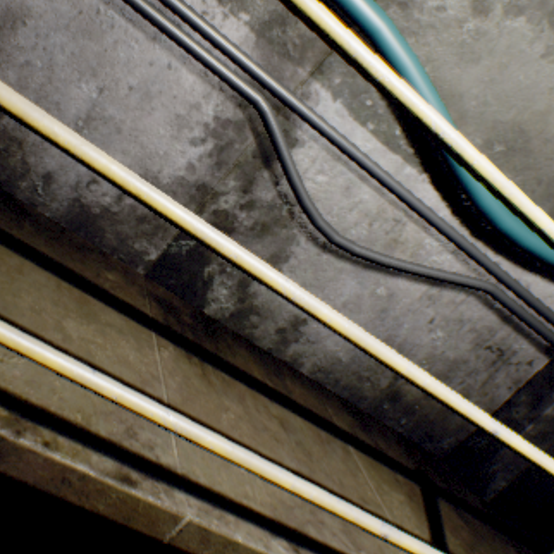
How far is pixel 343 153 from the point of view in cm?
272

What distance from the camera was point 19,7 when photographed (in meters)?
2.00

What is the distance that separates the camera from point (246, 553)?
1.82 meters

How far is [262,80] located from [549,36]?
140 cm

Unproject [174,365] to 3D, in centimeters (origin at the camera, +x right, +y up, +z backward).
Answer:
(-43, -35, -231)

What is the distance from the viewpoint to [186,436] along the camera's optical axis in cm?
148

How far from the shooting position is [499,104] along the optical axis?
290 cm

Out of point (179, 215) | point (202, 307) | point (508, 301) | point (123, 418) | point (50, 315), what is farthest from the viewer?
point (508, 301)

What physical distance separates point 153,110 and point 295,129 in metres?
0.70

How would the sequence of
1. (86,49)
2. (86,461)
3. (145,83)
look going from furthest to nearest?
(145,83), (86,49), (86,461)

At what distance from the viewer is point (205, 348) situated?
2675mm

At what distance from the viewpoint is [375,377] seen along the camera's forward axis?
364cm

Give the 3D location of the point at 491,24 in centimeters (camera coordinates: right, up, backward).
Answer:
(98, 119, -264)

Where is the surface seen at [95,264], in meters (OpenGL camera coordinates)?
(-0.85, 0.06, -2.48)

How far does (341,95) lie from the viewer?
264 centimetres

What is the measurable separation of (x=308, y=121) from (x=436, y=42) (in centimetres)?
70

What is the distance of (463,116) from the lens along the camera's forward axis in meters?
2.88

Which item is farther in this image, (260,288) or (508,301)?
(508,301)

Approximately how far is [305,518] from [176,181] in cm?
149

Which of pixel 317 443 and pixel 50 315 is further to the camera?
pixel 317 443

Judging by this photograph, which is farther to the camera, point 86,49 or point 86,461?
point 86,49

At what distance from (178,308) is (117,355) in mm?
788

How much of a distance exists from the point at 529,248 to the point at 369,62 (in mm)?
2397
